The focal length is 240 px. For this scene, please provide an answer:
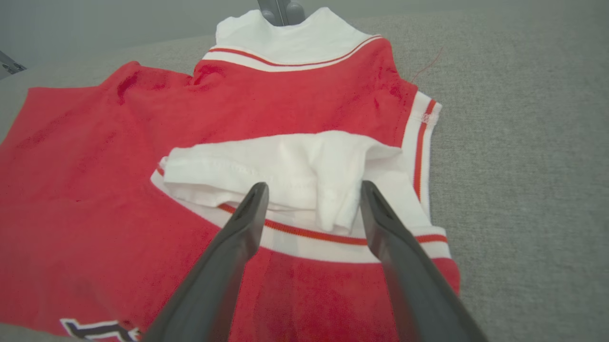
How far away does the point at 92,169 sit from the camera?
17.2cm

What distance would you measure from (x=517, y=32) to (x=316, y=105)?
0.621 ft

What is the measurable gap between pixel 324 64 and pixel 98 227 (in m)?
0.193

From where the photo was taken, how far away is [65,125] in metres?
0.199

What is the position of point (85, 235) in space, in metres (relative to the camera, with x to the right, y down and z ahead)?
(-0.131, 0.039, 0.136)

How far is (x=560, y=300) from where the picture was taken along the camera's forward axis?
9.8 centimetres

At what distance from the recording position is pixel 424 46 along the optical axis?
0.637 ft

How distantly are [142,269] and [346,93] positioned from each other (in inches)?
6.33

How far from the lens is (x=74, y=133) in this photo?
0.628 feet

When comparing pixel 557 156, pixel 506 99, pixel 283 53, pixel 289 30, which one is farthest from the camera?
pixel 289 30

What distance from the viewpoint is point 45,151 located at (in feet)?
0.609

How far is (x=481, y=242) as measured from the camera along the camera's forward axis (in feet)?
0.375

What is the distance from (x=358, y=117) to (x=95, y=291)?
0.180 m

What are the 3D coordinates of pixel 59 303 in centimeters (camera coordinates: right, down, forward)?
(-13.3, 7.3, 11.9)

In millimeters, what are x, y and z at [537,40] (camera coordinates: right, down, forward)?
(191, -107, 180)

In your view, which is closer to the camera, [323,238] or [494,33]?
[323,238]

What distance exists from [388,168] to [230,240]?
3.68 inches

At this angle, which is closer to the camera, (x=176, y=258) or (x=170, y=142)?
(x=176, y=258)

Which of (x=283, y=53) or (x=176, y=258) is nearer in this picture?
(x=176, y=258)

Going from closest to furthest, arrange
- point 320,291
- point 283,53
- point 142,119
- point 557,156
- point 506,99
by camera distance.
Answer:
point 320,291 < point 557,156 < point 506,99 < point 142,119 < point 283,53

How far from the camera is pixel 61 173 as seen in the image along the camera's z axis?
0.172 metres

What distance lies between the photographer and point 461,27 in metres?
0.203

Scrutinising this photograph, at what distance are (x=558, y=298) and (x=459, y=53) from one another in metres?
0.174
